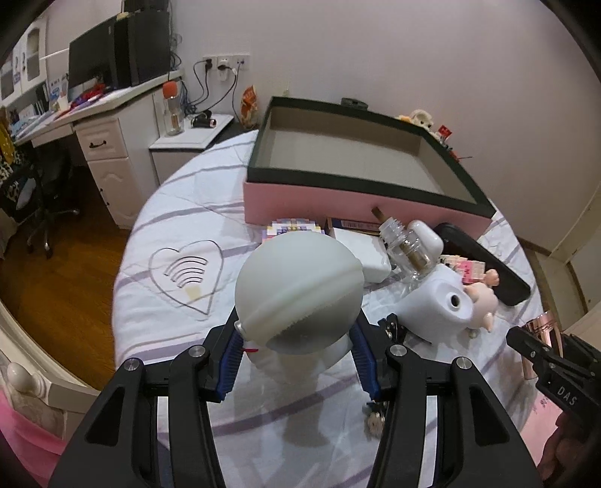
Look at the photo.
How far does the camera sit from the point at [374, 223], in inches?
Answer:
Approximately 8.3 inches
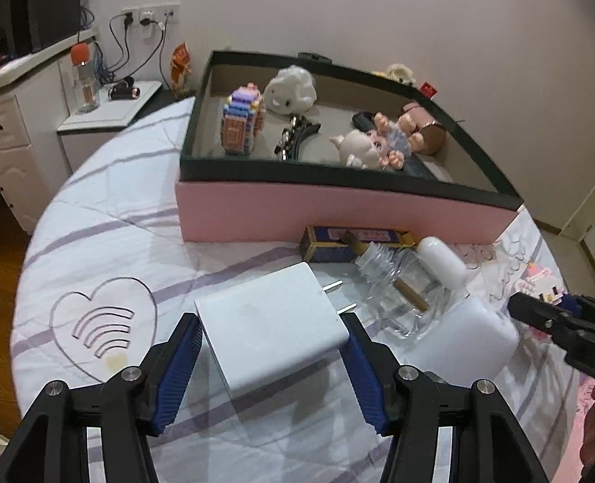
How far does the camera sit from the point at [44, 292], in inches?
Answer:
Approximately 4.3 inches
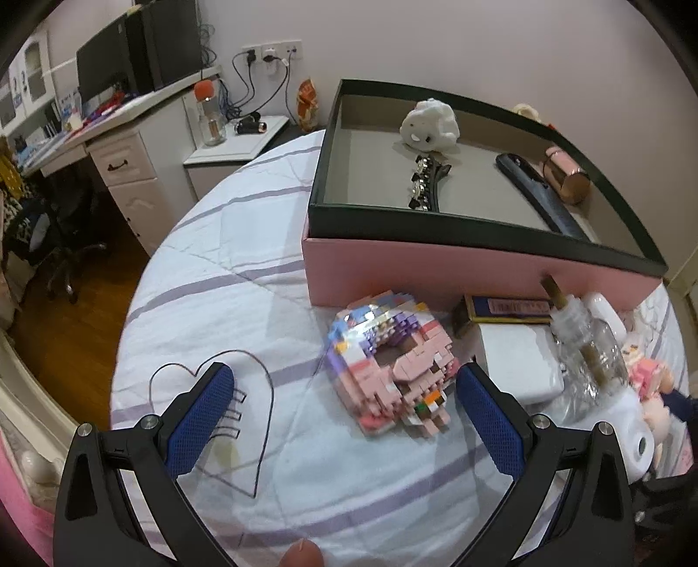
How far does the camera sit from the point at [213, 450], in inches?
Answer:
Approximately 3.5 inches
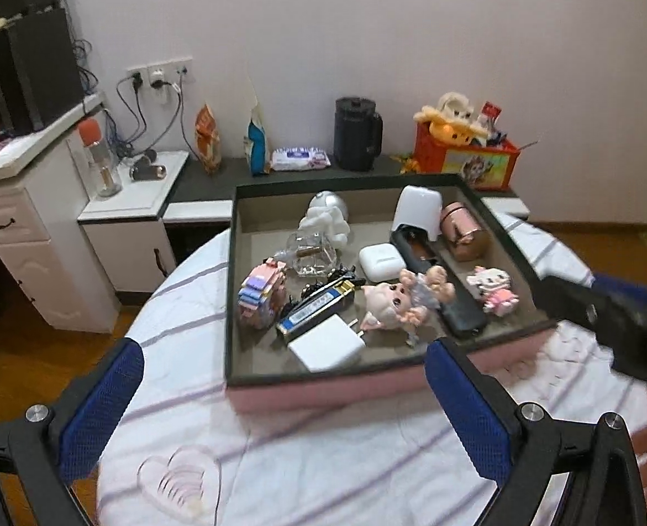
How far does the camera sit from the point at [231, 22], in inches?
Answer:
Approximately 33.4 inches
